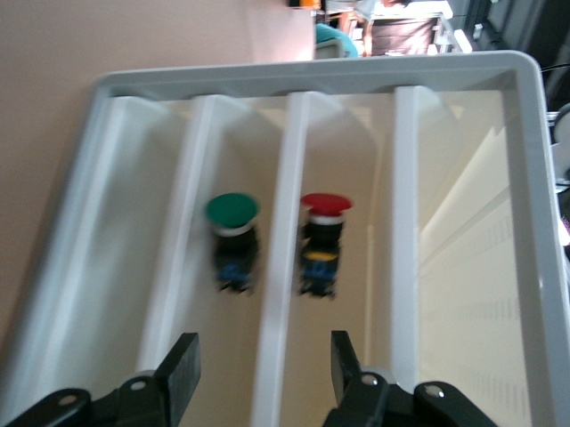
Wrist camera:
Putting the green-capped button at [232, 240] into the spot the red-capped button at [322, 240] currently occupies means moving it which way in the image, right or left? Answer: right
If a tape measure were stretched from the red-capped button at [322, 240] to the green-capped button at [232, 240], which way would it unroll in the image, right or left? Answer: left
